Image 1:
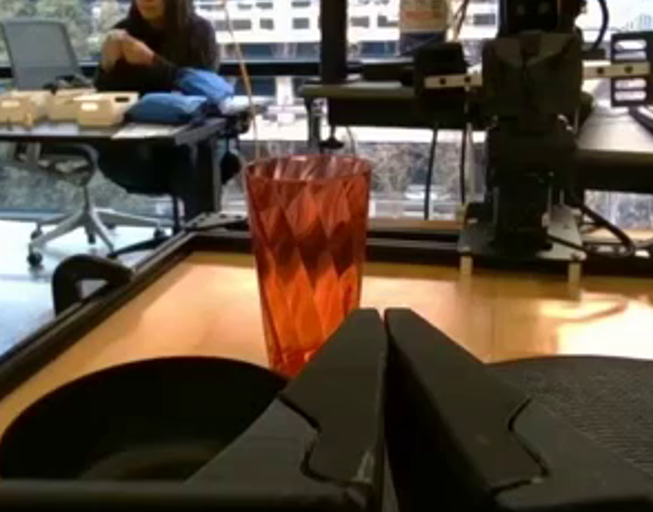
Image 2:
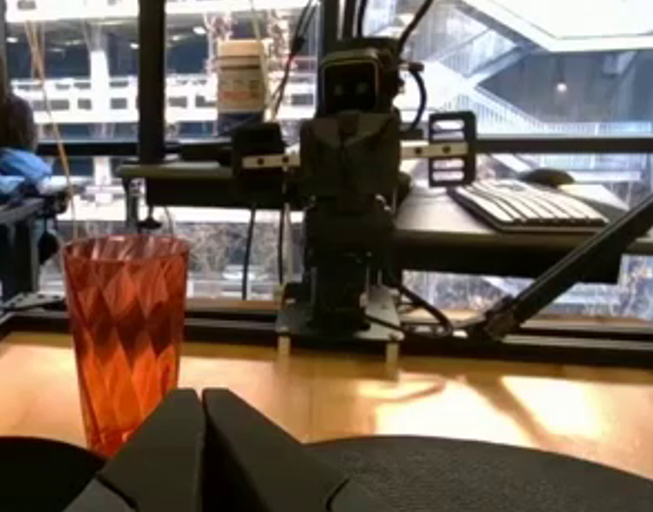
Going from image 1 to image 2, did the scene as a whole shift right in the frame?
no
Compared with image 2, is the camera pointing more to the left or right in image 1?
left
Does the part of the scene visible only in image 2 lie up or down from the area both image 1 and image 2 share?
up
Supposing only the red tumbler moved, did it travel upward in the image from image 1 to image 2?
no
